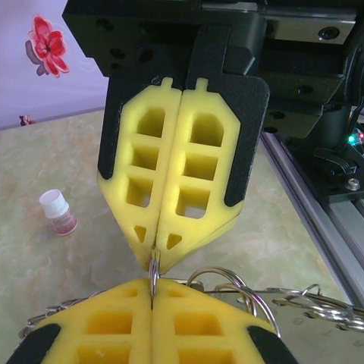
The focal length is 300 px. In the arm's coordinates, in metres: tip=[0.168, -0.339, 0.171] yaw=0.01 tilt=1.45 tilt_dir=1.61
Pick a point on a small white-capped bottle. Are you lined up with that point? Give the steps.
Small white-capped bottle: pixel (57, 212)
Where the gripper would land if it went straight down: (152, 275)
Error right in the image ≈ -0.138 m
Error up in the image ≈ 0.187 m
Image right, in the arm's axes = (cos(yaw), sin(yaw)) = (cos(0.01), sin(0.01)) = (1.000, 0.010)
Image up, in the arm's axes = (-sin(yaw), cos(yaw)) = (-0.010, 1.000)
Move = error right · image right + error up · image up = -0.138 · (1.000, 0.010) + 0.187 · (-0.010, 1.000) = (-0.140, 0.186) m
Target = tip + move = (0.168, -0.339) + (-0.140, 0.186) = (0.028, -0.153) m
Length of the move = √((-0.140)² + 0.186²) = 0.233 m
Lined up (within 0.02 m)? 0.233 ≥ 0.02, so no
